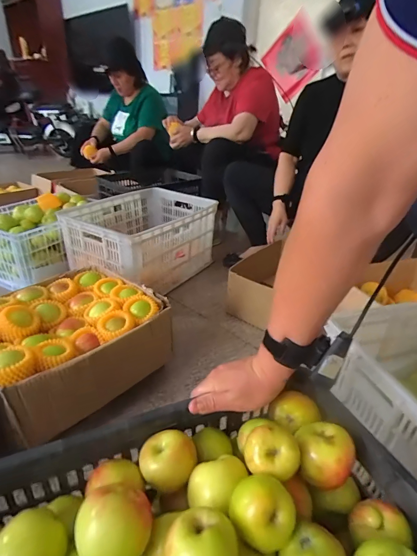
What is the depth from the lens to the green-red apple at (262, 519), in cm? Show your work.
Edge pixels: (262, 474), (262, 553)
Real size parallel to the image plane ≈ 7.4 cm
Size in pixels = 553 − 474 = 79 px
Focal length ≈ 320 px
Distance = focal length × real size / size in pixels = 320 × 7.4 / 79 = 30.0 cm
